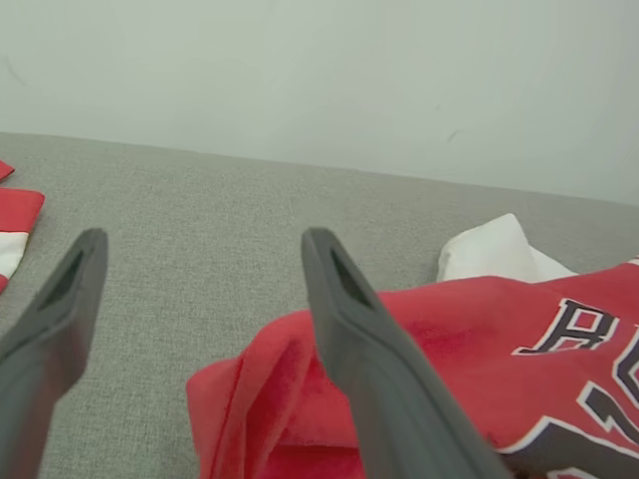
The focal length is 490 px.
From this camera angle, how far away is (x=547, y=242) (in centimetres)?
40.5

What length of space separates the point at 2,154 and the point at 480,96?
0.534 m

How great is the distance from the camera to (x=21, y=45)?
48.7 centimetres

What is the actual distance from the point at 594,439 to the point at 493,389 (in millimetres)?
31

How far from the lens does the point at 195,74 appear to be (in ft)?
1.793

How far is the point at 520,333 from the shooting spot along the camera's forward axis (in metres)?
0.244

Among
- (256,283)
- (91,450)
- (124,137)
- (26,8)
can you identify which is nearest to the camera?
(91,450)

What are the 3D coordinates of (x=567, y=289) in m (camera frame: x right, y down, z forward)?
(0.118, 0.023, 0.277)

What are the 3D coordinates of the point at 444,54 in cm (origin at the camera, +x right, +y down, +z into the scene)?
(14.1, -21.3, 59.7)

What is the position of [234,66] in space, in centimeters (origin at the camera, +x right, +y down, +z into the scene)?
(-9.6, -20.0, 55.1)

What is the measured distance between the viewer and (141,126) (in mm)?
562

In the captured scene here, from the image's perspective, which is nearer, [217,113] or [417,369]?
[417,369]

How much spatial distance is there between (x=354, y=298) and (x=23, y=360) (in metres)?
0.054

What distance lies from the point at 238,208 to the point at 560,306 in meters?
0.191

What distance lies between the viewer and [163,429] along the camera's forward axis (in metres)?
0.194

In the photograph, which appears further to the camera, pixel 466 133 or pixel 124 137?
pixel 466 133

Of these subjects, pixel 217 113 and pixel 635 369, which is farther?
pixel 217 113

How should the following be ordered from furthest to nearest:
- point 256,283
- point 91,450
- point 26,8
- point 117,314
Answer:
point 26,8 > point 256,283 > point 117,314 > point 91,450

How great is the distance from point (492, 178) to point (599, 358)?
1.622ft

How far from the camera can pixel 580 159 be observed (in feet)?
2.301

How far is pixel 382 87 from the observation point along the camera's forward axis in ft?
1.973

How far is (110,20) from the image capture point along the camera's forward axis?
1.627 feet

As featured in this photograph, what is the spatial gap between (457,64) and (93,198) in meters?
0.460
